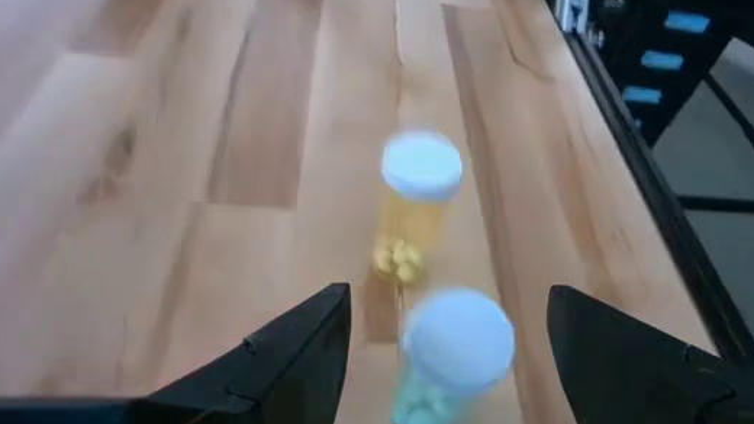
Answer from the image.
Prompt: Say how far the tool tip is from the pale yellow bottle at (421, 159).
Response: About 0.062 m.

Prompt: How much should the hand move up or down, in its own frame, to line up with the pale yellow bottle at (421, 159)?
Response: Up 0.023 m.

